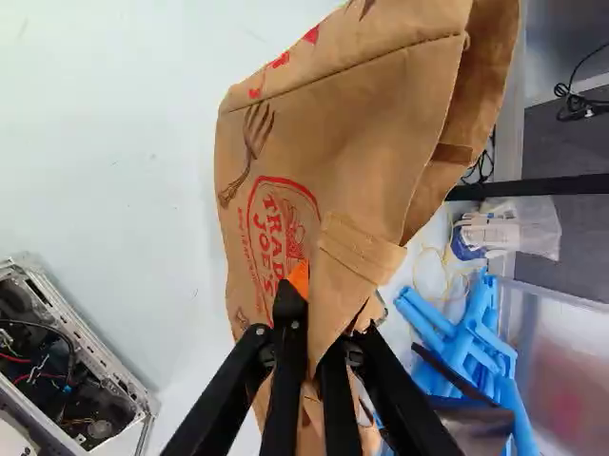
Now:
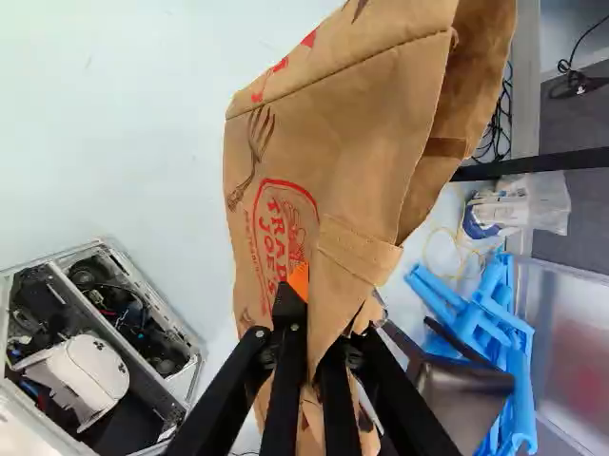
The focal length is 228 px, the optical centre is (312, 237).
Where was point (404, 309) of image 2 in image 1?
[393, 334]
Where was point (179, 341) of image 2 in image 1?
[120, 393]
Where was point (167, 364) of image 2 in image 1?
[102, 425]
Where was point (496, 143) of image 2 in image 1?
[480, 165]
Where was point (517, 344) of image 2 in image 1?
[503, 370]
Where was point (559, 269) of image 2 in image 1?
[540, 291]
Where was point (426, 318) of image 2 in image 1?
[414, 344]
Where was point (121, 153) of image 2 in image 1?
[54, 144]
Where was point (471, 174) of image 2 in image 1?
[461, 193]
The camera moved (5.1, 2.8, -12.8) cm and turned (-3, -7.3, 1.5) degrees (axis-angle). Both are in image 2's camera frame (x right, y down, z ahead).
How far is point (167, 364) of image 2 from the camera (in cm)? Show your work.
Match in image 1: (102, 425)
Lens distortion: too large to triangulate
Estimated depth ≈ 76.8 cm
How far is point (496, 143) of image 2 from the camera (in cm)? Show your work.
Match in image 1: (480, 165)
Lens distortion: small
Corrected for the turn = (480, 165) rotated by (3, 7.3, -1.5) degrees = (531, 137)
Parallax in x = 531 - 496 = 35 px
Pixels from centre = 531 - 312 = 219 px
Depth = (focal length × move right - pixels from centre × move ahead) / parallax = (228 × 5.1 - 219 × (-12.8)) / 35 = (1162.8 - (-2803.2)) / 35 = 3966 / 35 = 113.3 cm
